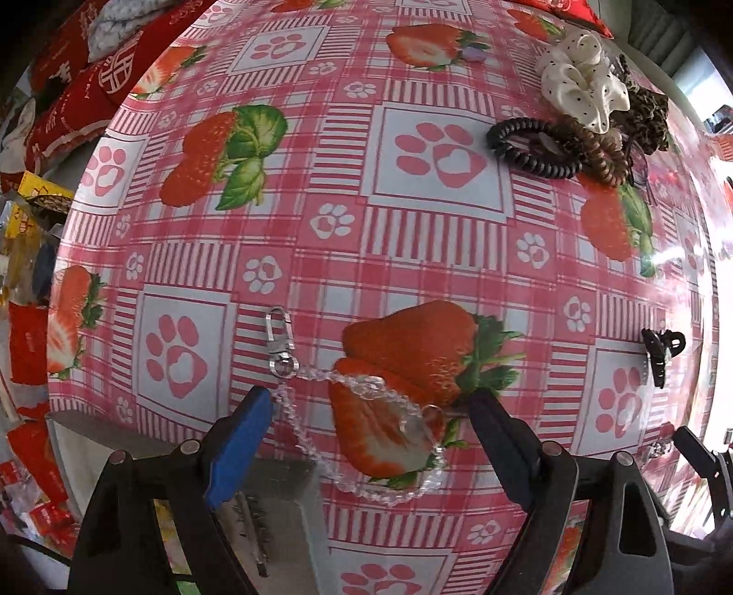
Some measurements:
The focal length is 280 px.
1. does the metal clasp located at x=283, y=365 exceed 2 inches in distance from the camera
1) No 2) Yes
2)
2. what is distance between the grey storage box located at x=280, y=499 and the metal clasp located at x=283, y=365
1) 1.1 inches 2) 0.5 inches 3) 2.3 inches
3)
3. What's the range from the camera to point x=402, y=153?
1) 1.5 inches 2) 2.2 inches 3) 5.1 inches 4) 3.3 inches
3)
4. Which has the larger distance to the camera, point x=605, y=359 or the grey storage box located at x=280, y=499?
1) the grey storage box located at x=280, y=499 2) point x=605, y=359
2)
